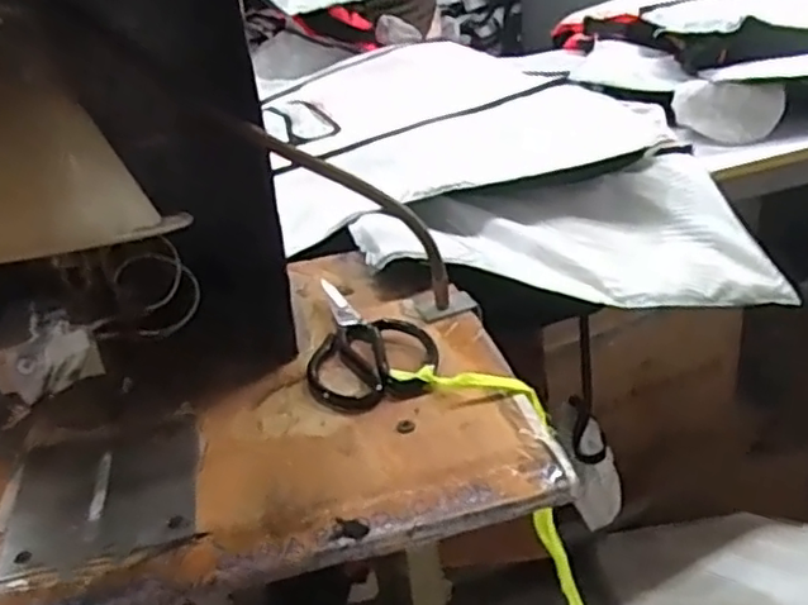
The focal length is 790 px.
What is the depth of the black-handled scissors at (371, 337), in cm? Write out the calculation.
Edges: (307, 364), (438, 364)
Physical size parallel to the image plane ≈ 11.4 cm
Apparent size = 438 - 307 = 131 px
Distance from the camera = focal length * physical size / apparent size = 790 * 11.4 / 131 = 68.7 cm
